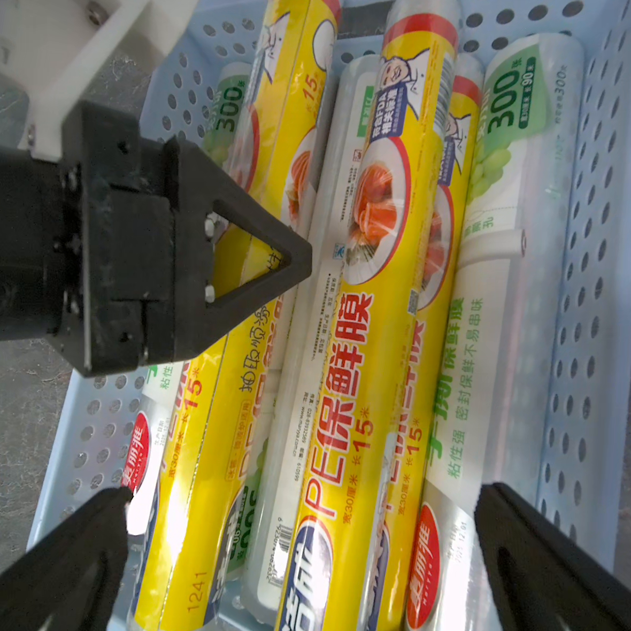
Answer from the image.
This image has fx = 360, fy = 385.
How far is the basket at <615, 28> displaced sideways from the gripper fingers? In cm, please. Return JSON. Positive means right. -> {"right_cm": 14.3}
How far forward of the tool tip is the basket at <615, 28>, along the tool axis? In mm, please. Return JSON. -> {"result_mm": 139}
